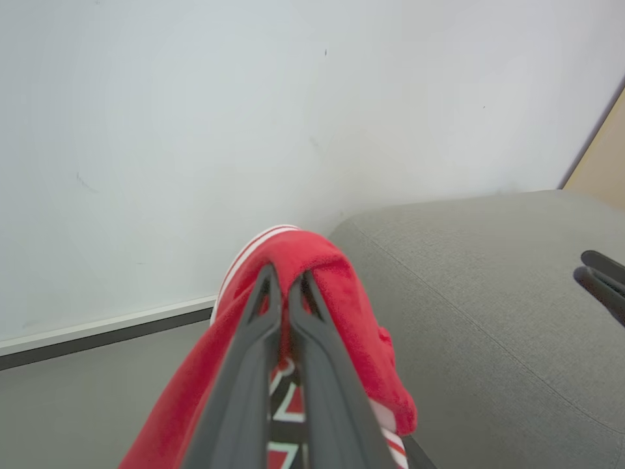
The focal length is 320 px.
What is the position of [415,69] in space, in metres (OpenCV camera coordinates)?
(0.222, -0.358, 0.726)

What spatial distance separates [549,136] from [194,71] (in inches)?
50.59

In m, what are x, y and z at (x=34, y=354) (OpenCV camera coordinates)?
(-0.549, 0.237, 0.549)

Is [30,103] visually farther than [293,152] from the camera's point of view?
No

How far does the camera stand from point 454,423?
1.497 feet

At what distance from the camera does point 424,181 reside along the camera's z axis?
959 mm

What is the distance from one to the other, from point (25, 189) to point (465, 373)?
686mm

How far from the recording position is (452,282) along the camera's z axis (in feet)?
1.685

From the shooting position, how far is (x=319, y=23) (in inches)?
21.87

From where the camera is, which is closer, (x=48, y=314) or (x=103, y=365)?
(x=48, y=314)

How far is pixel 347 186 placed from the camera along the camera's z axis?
79.8 centimetres

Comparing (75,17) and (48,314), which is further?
(48,314)

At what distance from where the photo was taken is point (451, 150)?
3.115 feet

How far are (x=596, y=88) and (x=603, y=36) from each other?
0.707 feet

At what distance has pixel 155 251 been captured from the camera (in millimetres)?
595

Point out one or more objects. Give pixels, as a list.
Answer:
- jersey [335,294]

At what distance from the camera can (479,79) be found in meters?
0.856

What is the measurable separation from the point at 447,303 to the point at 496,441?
18.4 cm
